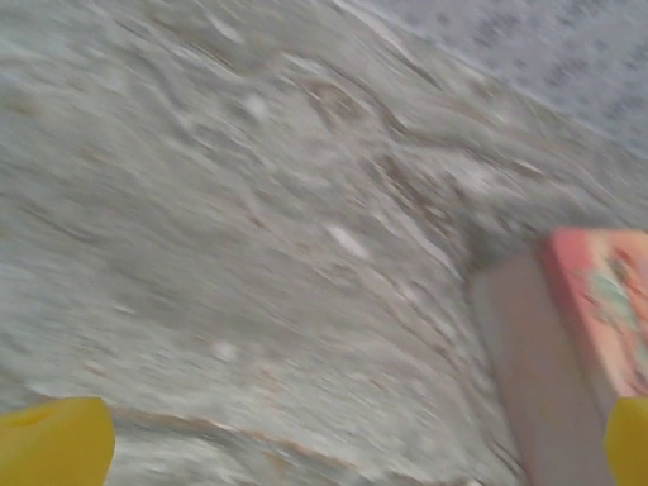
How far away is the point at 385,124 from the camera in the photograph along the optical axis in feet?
1.340

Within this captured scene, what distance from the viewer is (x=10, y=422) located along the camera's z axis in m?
0.082

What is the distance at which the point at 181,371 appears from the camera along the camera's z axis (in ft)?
0.811

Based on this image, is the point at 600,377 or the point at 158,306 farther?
the point at 600,377

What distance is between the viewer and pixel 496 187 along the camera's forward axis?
451 mm

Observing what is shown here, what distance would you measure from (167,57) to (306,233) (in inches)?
5.76

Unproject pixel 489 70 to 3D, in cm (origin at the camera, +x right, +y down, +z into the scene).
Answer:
(18.5, -19.4, 54.4)

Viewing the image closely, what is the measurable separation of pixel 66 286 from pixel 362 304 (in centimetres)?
16.7

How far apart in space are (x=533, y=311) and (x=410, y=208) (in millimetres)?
118

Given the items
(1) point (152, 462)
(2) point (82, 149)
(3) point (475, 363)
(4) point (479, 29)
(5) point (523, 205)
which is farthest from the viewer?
(4) point (479, 29)

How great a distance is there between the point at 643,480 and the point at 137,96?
30.5 centimetres

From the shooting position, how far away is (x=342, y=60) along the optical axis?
417 millimetres

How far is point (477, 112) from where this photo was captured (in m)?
0.492

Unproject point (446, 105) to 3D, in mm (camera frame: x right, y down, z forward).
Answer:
(117, -131, 468)

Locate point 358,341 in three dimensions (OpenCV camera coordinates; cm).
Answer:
(2.2, 6.0, 30.5)

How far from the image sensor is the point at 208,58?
34.3cm

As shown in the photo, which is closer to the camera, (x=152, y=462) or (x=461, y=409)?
(x=152, y=462)

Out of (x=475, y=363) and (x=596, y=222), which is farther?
(x=596, y=222)

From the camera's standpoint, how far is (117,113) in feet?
0.953

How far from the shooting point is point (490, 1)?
489mm

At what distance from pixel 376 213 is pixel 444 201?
0.077m

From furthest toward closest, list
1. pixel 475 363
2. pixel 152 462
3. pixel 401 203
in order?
1. pixel 401 203
2. pixel 475 363
3. pixel 152 462

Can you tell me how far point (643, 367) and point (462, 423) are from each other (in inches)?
4.60
